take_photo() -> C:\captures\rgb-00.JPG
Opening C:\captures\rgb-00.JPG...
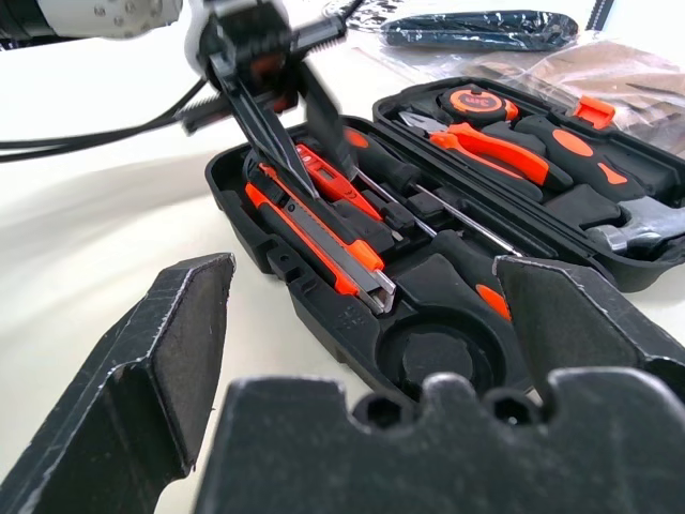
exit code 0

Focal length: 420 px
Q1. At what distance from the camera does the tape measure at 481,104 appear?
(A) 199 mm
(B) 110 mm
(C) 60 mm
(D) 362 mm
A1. D

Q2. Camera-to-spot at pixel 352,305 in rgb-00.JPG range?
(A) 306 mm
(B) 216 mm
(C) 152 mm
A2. B

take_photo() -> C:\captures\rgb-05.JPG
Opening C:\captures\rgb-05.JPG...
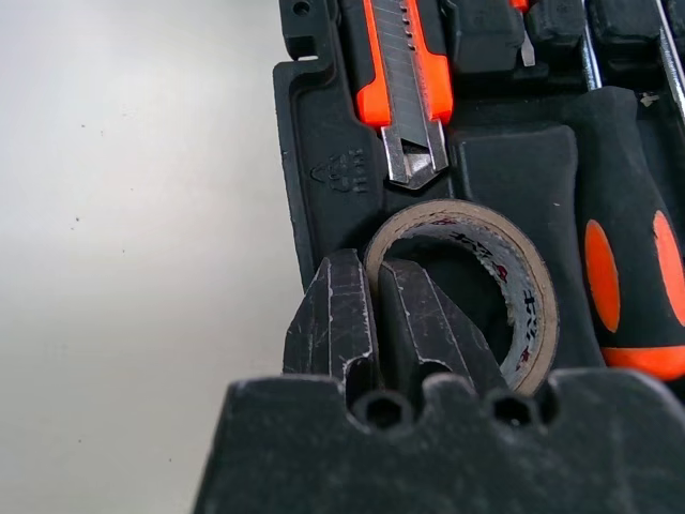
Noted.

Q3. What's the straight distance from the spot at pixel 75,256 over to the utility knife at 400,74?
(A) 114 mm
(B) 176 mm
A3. A

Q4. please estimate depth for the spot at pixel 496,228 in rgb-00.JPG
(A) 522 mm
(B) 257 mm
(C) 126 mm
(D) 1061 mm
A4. B

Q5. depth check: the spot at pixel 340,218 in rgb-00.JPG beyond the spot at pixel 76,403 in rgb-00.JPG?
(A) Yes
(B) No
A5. A

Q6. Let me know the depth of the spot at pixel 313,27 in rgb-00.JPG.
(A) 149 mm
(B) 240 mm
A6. B

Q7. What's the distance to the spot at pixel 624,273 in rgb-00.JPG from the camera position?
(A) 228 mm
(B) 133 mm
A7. A

